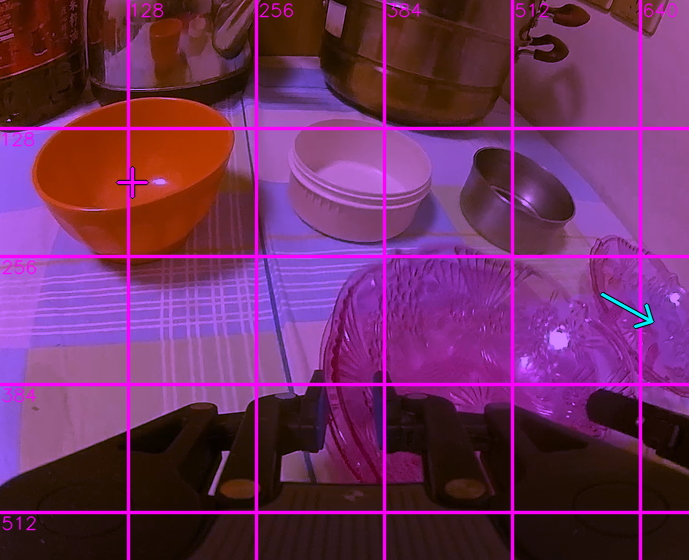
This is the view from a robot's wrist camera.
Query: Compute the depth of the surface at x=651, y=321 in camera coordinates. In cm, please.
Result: 30.5
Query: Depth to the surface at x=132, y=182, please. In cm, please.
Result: 28.1
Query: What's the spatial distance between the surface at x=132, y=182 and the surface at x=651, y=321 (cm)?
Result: 51.7
